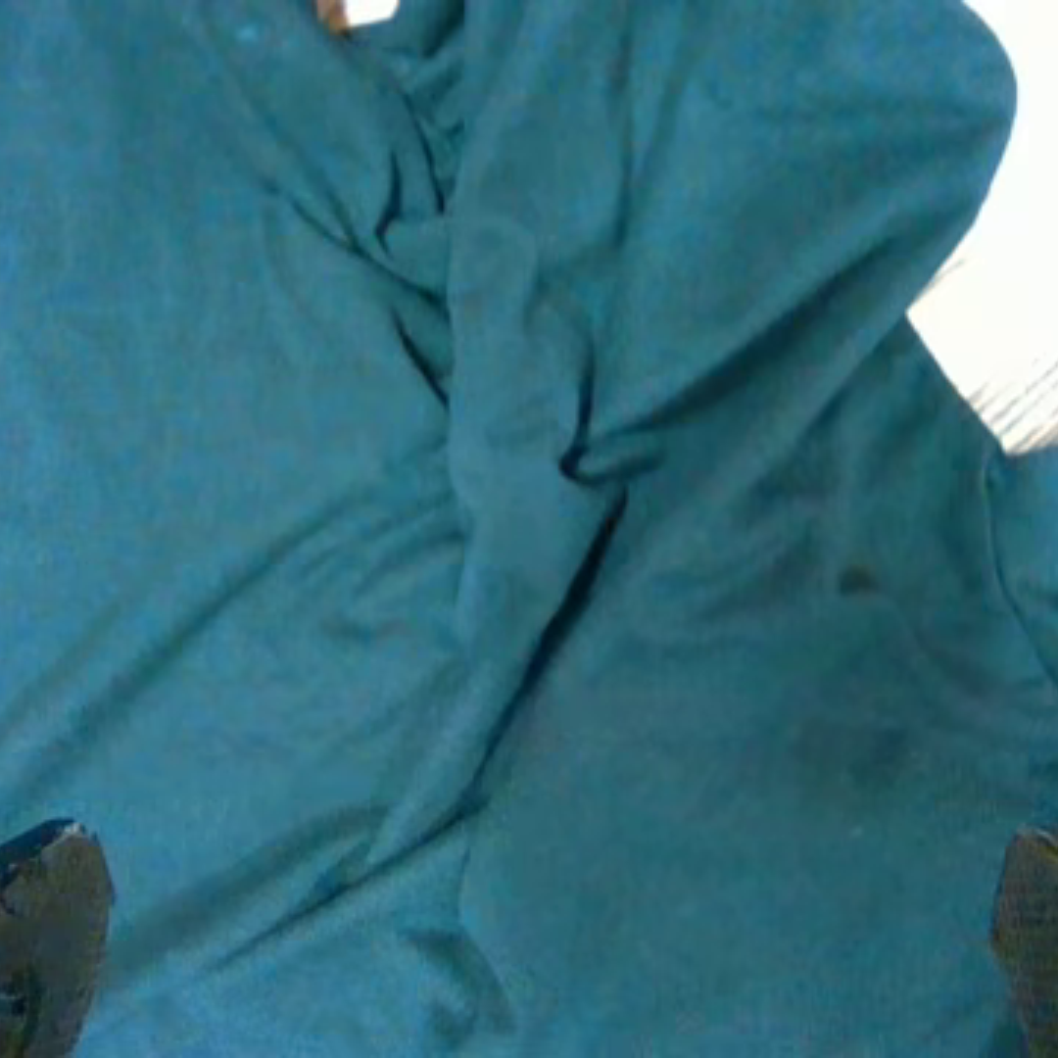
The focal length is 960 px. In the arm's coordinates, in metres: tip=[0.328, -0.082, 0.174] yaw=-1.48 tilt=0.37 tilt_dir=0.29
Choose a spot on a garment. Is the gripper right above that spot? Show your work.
Garment: pixel (424, 533)
Going straight down, the gripper lands at: (601, 605)
Error right in the picture ≈ -0.052 m
Error up in the picture ≈ 0.021 m
Picture right, in the arm's axes = (cos(yaw), sin(yaw)) = (cos(-1.48), sin(-1.48)) = (0.091, -0.996)
Picture up, in the arm's axes = (-sin(yaw), cos(yaw)) = (0.996, 0.091)
Move = error right × picture right + error up × picture up = -0.052 × (0.091, -0.996) + 0.021 × (0.996, 0.091) = (0.016, 0.054) m
Target = tip + move = (0.328, -0.082) + (0.016, 0.054) = (0.344, -0.028) m
Length of the move = √(0.016² + 0.054²) = 0.056 m
Lined up (within 0.02 m)? 0.056 ≥ 0.02, so no
